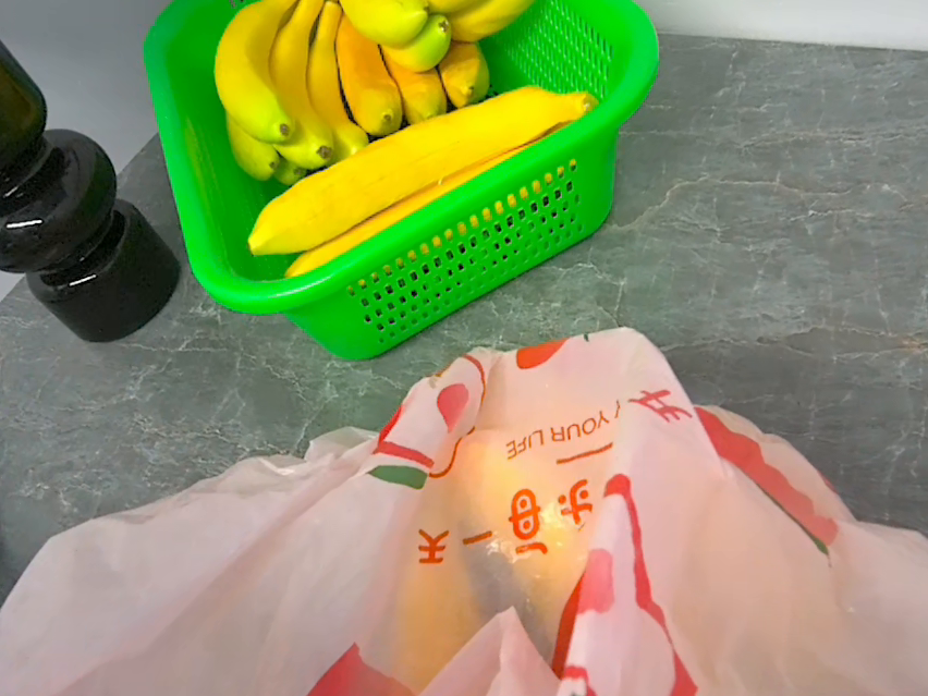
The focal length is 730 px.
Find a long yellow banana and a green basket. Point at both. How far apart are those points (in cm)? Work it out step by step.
Long yellow banana: pixel (414, 157), depth ~ 41.9 cm
Green basket: pixel (581, 44), depth ~ 42.8 cm
Gap in the image plane ~ 11.6 cm
Depth gap = 42.8 - 41.9 = 0.9 cm
Straight-line distance = sqrt(gap in the image plane**2 + depth gap**2) = sqrt(11.6**2 + 0.9**2) = 11.6 cm
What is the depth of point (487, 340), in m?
0.429
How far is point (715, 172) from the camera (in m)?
0.443
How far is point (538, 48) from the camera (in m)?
0.484
